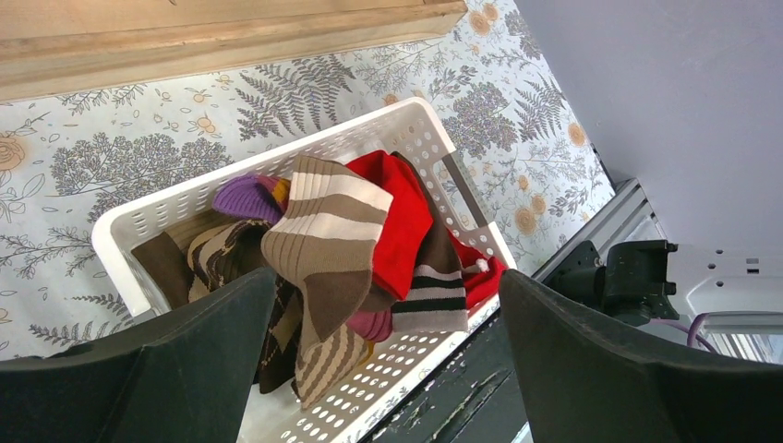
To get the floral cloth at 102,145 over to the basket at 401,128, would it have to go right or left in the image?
Right

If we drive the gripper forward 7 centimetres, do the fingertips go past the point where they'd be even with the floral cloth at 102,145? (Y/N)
N

